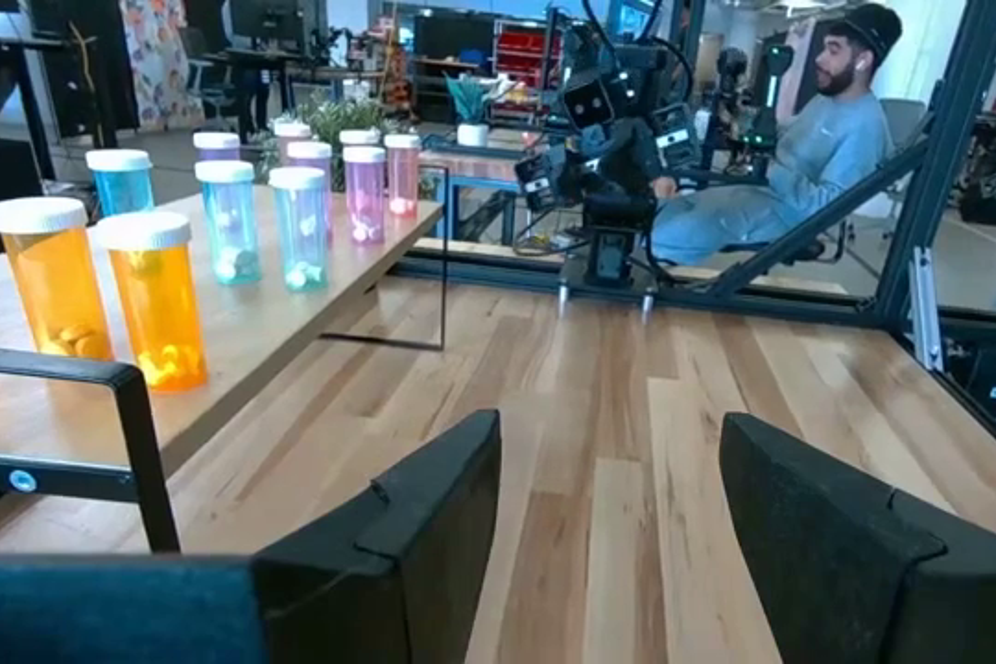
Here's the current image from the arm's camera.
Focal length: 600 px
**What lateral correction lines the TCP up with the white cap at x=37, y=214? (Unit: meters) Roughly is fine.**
To be in line with the white cap at x=37, y=214, the fingertips should slide 0.19 m to the left.

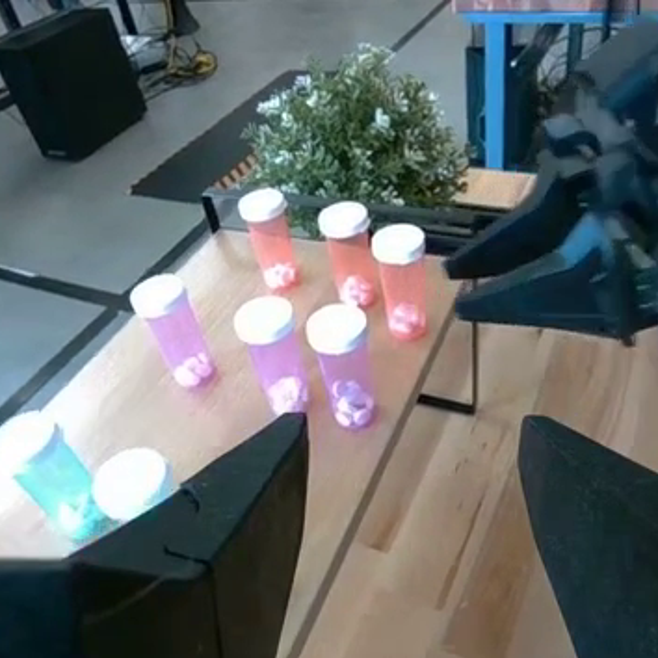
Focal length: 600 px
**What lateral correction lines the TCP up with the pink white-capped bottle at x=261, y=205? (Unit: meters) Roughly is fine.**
To be in line with the pink white-capped bottle at x=261, y=205, the fingertips should slide 0.08 m to the left.

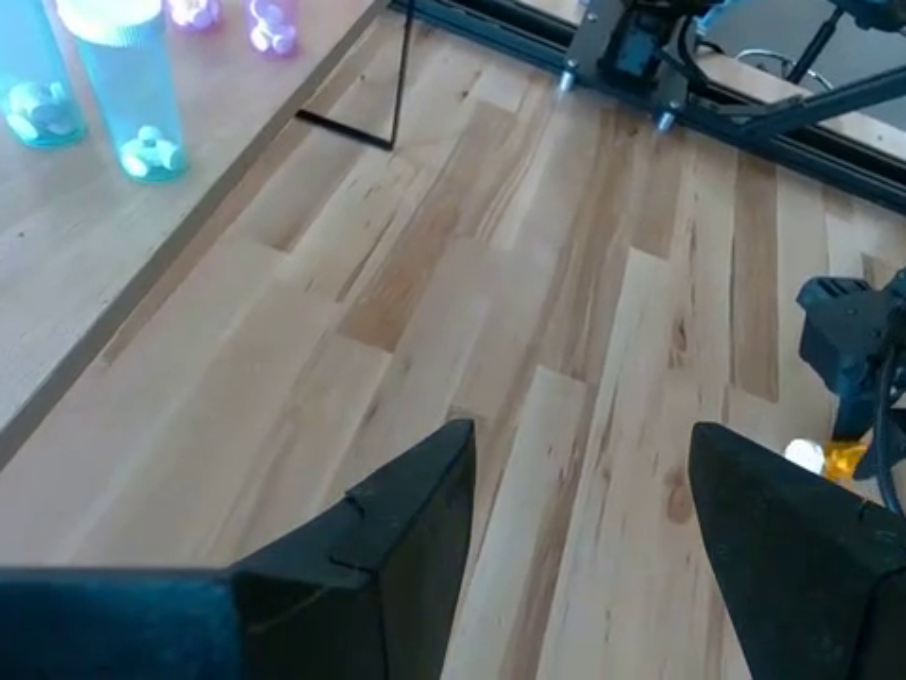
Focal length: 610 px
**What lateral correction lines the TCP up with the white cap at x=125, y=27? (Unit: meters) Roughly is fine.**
To be in line with the white cap at x=125, y=27, the fingertips should slide 0.13 m to the left.

